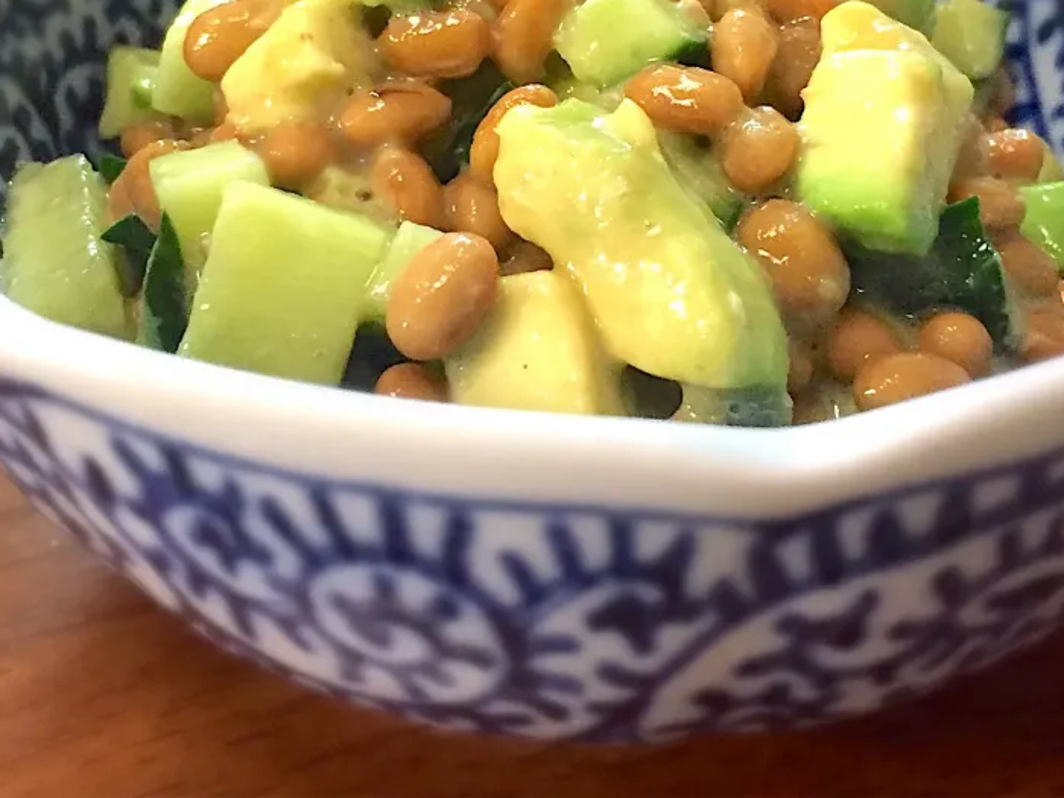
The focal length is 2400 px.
- Checking: how far is the cucumber cube at (283, 286) from my camera right now? (in cm) No need to be exact.
- 21 cm
- Length of the avocado chunk at (639, 247)? (in cm) No need to be exact.
- 3 cm
- Confirm or deny: the cucumber cube at (283, 286) is wider than 4 cm. Write 1 for yes and 0 for no.
- 0
